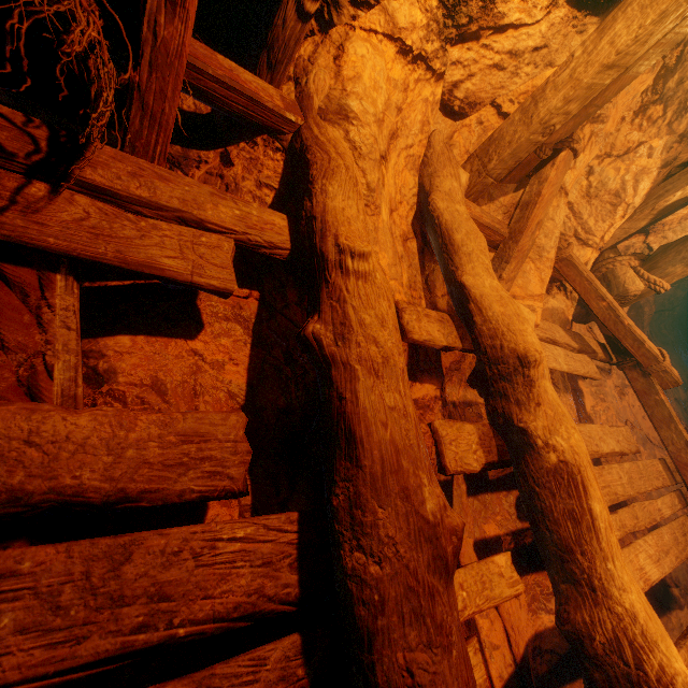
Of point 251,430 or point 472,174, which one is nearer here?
point 251,430

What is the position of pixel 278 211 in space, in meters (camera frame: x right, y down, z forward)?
(-0.34, -0.70, 1.80)

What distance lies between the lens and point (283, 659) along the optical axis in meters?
0.88

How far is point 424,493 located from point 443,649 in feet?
1.16

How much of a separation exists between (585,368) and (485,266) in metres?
1.89

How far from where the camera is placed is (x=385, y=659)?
817 mm

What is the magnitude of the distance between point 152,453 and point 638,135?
13.7 ft

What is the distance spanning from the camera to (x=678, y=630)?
10.6 ft

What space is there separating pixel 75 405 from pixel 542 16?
126 inches

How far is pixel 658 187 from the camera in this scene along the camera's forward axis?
322 centimetres

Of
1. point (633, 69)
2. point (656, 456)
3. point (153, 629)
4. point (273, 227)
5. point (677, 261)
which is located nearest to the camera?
point (153, 629)

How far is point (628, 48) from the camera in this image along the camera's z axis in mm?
1932

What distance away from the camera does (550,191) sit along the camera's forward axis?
269 centimetres

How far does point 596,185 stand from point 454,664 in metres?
3.89

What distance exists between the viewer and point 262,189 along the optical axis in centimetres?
177

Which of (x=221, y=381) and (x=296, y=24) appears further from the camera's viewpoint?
(x=296, y=24)

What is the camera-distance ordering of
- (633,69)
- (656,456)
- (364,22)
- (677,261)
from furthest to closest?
(656,456) > (677,261) > (633,69) > (364,22)

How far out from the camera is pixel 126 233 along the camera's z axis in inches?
44.8

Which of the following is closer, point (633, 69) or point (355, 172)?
point (355, 172)

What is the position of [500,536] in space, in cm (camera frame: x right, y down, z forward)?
(110, 136, 243)

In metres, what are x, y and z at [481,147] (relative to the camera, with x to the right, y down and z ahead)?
(1.04, -1.49, 2.62)

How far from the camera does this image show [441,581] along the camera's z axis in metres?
0.93

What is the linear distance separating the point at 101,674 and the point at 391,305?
1.32 metres
